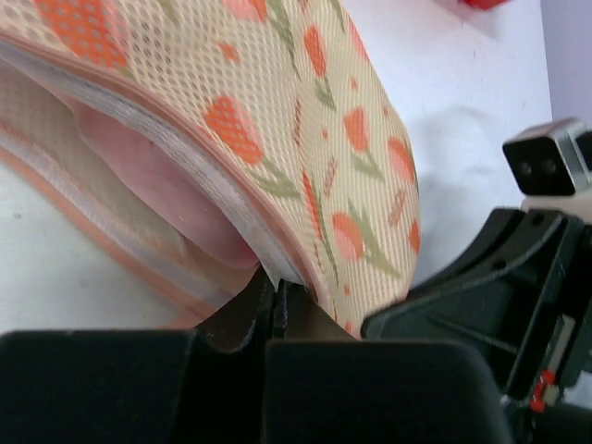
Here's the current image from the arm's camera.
Q1. what depth is the spot at pixel (x=382, y=271) at
[A] 5 inches [B] 7 inches
A1. B

Q2. Camera distance of the spot at pixel (x=563, y=76)?
[A] 23 inches [B] 16 inches
A2. A

Q3. I want to know how far the spot at pixel (x=277, y=174) is from the spot at pixel (x=551, y=138).
[A] 4 inches [B] 3 inches [C] 6 inches
A3. C

Q4. Depth of the spot at pixel (x=46, y=263) from the viewer?
[A] 6 inches [B] 11 inches
A4. A

